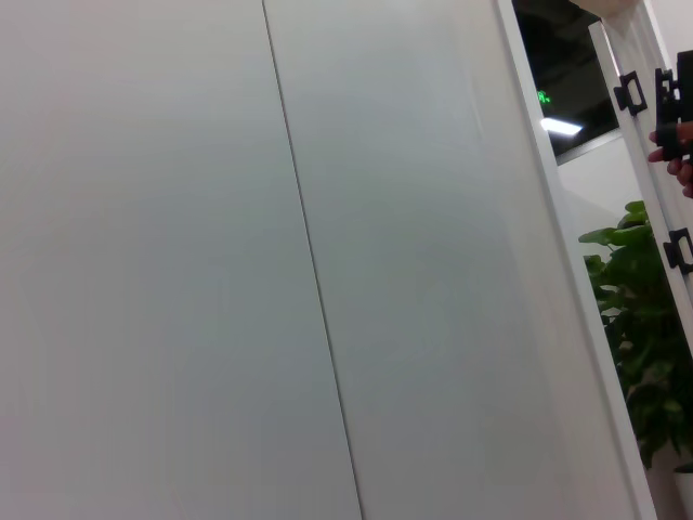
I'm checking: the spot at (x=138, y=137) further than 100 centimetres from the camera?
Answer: Nope.
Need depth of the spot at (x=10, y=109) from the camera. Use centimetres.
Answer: 57.9 centimetres.
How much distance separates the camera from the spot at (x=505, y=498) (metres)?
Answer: 0.908 metres.
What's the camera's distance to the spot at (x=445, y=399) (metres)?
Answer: 0.880 metres.
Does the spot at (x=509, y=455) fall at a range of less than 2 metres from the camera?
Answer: Yep.
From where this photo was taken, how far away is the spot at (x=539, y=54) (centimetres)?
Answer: 533.4 centimetres.
